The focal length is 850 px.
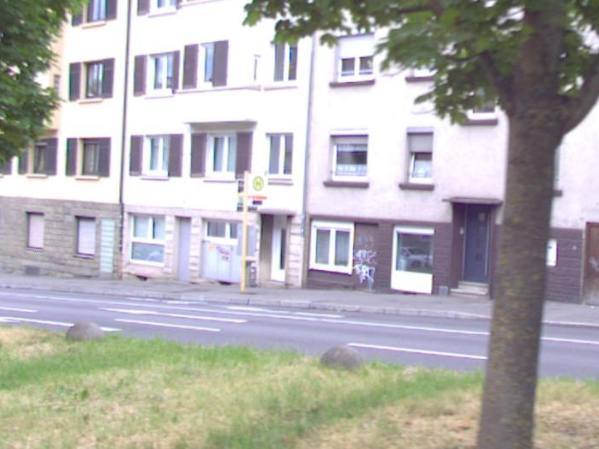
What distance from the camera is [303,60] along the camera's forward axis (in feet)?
88.3

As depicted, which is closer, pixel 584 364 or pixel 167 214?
pixel 584 364

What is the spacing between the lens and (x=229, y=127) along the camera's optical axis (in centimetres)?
2946

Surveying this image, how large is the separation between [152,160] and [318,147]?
912 centimetres

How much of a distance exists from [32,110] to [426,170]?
47.5 ft

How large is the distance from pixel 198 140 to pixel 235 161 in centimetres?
158

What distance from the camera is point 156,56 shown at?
107ft

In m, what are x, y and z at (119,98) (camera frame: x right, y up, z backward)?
(-6.77, 4.73, -34.12)

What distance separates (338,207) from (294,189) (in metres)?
1.97

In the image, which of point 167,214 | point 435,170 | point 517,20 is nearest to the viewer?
point 517,20

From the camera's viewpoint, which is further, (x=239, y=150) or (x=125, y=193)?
(x=125, y=193)

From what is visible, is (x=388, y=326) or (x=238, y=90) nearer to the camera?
(x=388, y=326)

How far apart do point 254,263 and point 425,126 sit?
7.97 meters

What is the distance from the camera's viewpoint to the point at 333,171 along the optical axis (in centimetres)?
2608

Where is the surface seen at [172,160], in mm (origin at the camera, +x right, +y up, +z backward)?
(-4424, 2219, -31526)

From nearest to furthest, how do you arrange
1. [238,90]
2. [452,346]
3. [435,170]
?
1. [452,346]
2. [435,170]
3. [238,90]

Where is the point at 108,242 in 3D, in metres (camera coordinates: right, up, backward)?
(-7.29, -0.68, -34.54)

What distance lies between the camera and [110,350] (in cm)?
1011

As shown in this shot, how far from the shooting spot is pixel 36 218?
38777 millimetres

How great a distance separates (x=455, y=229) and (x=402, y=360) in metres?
12.3

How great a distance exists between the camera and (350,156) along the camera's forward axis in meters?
27.8

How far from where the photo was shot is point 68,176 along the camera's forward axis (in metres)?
36.5

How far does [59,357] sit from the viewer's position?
9.70 m
